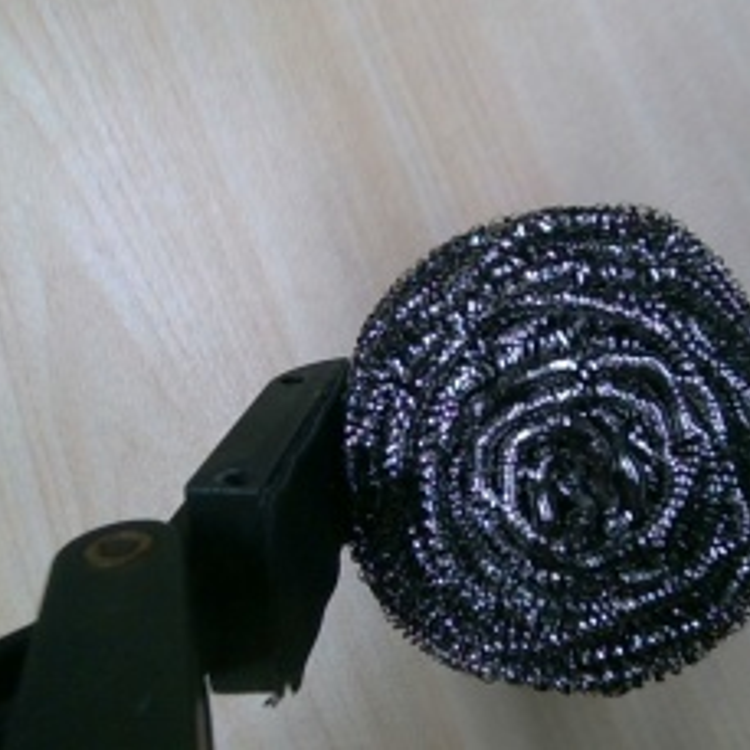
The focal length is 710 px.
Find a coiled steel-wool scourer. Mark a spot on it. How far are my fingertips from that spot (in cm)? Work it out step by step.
Where the fingertips would meet: at (533, 398), depth ≈ 11.2 cm
Coiled steel-wool scourer: at (571, 469), depth ≈ 6.7 cm
Forward = object depth − fingertip depth = 6.7 − 11.2 = -4.5 cm
Right of the fingertips ≈ 0.0 cm
Down from the fingertips ≈ 0.4 cm
Distance = √(forward² + right² + down²) = √((-4.5)² + 0.0² + 0.4²) = 4.5 cm
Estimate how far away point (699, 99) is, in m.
0.140
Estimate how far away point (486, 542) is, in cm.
6.8
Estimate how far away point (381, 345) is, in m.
0.074
